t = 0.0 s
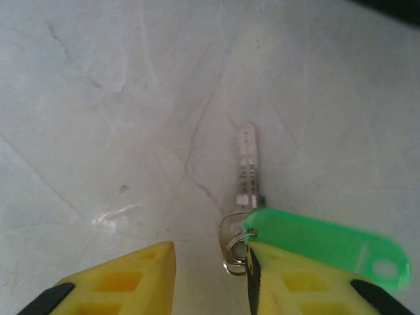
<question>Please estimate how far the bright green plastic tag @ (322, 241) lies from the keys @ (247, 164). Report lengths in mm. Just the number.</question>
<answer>38</answer>
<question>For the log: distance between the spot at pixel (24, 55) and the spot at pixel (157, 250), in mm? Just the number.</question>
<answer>119</answer>
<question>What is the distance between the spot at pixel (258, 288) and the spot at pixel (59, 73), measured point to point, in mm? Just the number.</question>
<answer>125</answer>
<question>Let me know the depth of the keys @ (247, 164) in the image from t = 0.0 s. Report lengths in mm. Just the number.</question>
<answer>101</answer>
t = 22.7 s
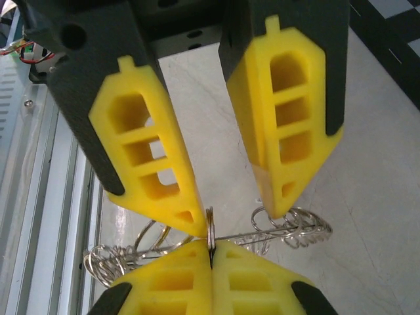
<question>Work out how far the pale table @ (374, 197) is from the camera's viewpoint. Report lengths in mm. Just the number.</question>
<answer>263</answer>
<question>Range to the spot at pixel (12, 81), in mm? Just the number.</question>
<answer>322</answer>
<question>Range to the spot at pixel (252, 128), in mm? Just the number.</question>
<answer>86</answer>
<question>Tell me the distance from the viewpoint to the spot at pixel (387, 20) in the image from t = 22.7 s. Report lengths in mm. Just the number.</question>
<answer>292</answer>
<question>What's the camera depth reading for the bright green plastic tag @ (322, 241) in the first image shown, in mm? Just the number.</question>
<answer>90</answer>
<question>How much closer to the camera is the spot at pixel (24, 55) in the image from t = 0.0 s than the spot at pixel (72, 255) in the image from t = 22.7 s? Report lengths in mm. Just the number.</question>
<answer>124</answer>
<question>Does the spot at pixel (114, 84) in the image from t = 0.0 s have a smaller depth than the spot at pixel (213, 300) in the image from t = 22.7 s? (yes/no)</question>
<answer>no</answer>
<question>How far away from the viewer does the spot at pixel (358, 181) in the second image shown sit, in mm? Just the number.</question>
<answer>269</answer>
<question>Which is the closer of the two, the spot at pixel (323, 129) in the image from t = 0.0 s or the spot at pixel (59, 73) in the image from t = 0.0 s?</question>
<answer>spot at pixel (323, 129) in the image from t = 0.0 s</answer>
